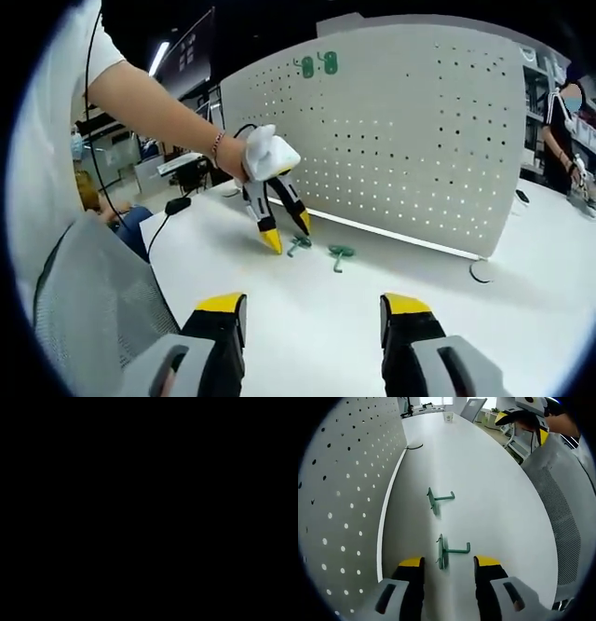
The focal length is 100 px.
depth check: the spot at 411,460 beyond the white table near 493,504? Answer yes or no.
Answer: Yes.
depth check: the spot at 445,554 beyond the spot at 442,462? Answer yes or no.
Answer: No.
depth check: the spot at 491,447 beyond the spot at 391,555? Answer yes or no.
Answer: Yes.
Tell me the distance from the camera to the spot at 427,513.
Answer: 155 mm.
